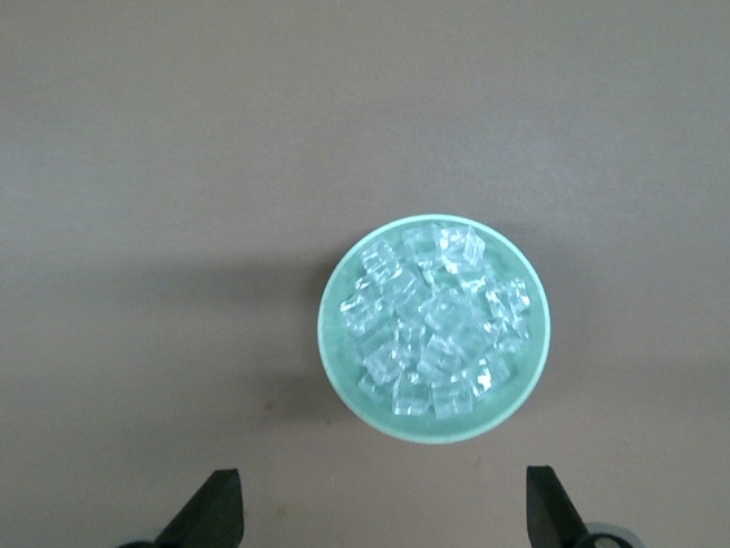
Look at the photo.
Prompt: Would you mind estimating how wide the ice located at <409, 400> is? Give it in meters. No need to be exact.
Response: 0.02 meters

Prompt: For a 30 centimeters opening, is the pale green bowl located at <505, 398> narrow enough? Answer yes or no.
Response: yes

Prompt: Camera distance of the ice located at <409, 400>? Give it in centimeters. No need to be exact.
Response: 31 centimeters

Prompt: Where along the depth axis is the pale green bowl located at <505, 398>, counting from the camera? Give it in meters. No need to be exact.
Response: 0.30 meters

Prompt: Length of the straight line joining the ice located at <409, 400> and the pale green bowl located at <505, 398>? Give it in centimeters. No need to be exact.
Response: 6 centimeters

